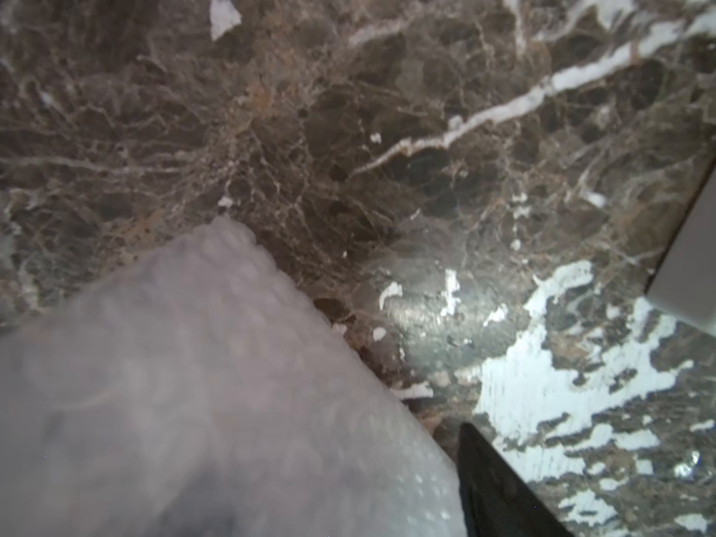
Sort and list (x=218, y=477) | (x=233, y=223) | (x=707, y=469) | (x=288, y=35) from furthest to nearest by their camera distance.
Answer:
(x=707, y=469), (x=233, y=223), (x=288, y=35), (x=218, y=477)

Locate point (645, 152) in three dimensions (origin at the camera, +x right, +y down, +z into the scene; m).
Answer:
(0.100, -0.038, 0.105)

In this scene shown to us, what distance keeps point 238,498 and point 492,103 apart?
12.8 cm

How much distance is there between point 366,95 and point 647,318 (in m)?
0.15

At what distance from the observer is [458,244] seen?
0.379 ft

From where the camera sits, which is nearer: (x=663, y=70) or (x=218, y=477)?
(x=218, y=477)

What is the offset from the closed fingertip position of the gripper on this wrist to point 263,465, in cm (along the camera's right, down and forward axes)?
(-2.3, -0.5, -2.1)

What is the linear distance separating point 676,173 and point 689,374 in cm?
9.6

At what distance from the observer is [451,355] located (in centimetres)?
13.5

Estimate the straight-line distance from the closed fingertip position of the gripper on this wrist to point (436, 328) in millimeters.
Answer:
55

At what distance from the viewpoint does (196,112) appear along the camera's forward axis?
97 millimetres

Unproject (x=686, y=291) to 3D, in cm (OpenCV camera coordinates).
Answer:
(12.1, 0.8, 11.1)

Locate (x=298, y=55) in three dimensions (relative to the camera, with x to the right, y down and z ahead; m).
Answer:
(-0.018, -0.061, 0.092)

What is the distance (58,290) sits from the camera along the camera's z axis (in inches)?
4.70

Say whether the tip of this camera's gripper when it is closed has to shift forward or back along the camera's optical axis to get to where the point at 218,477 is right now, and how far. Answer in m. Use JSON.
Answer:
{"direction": "back", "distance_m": 0.030}

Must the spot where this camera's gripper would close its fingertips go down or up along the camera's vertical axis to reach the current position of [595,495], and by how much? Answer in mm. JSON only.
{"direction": "down", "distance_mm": 72}

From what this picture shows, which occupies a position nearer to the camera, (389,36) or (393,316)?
(389,36)

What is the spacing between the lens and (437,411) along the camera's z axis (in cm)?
14.7

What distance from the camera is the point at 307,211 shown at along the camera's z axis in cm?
11.0

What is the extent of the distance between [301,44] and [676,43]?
0.12 m

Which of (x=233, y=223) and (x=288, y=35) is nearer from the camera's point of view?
(x=288, y=35)

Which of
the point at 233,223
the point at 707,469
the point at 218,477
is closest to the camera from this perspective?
the point at 218,477

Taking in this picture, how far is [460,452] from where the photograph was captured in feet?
0.31

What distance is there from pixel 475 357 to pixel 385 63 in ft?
0.38

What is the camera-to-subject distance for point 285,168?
0.341 feet

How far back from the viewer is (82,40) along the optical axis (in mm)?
89

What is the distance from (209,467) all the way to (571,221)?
0.441 feet
